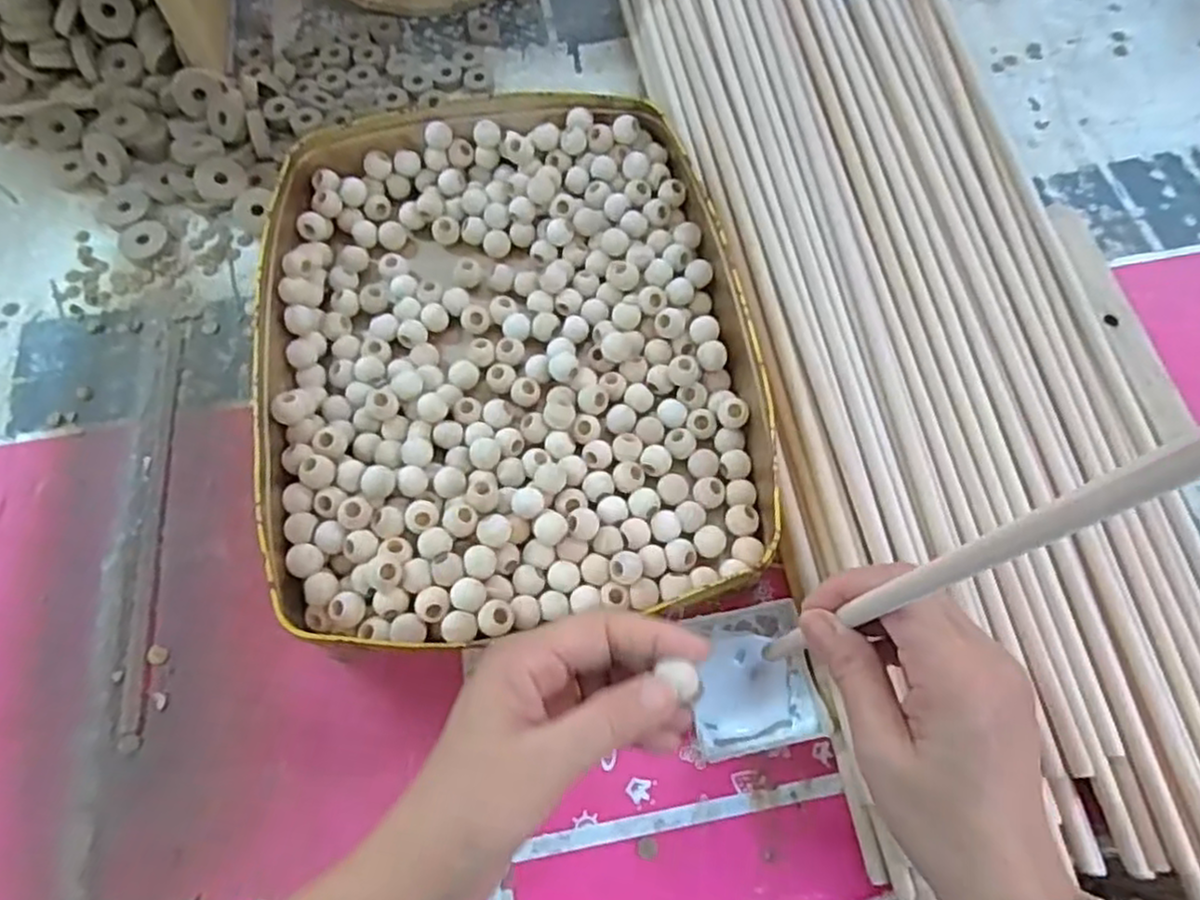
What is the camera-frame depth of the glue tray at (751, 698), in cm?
40.5
